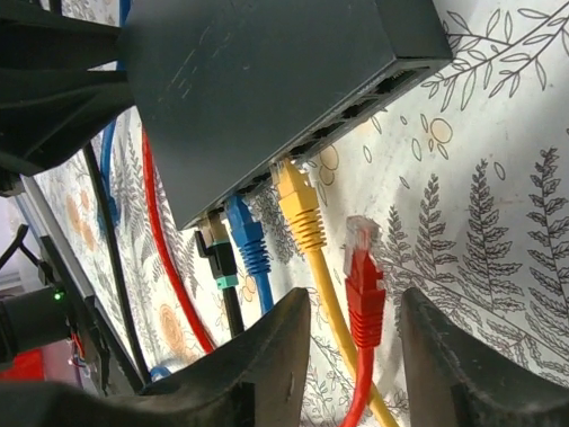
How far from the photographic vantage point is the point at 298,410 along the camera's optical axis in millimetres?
123

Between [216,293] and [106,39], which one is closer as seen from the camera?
[106,39]

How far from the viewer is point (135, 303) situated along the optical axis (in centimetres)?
41.6

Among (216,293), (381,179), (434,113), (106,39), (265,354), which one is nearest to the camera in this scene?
(265,354)

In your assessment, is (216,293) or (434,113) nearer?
(434,113)

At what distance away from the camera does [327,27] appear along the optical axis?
13.6cm

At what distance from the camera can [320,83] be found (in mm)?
142

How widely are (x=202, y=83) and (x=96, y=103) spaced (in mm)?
89

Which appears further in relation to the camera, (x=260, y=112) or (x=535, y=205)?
(x=260, y=112)

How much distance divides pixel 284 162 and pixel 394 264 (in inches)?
2.06

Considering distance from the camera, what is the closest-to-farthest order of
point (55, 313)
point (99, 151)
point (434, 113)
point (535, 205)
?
point (535, 205) → point (434, 113) → point (99, 151) → point (55, 313)

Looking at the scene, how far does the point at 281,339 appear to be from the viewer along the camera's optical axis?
10.2cm

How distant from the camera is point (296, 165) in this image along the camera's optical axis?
7.15 inches

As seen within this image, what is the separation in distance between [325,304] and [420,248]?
4.4 centimetres

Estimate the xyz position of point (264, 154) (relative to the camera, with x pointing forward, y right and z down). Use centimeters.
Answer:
(17.1, -0.6, -2.0)

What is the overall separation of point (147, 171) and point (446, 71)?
0.22 metres

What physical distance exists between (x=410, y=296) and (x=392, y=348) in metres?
0.05

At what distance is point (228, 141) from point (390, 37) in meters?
0.08

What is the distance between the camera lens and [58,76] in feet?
0.78

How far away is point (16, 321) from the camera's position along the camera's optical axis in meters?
0.55

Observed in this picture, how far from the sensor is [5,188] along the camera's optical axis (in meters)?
0.26

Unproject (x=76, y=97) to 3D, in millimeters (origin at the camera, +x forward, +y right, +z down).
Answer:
(249, -97, -54)

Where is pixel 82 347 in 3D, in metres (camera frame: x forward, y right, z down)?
(0.576, -0.223, 0.151)
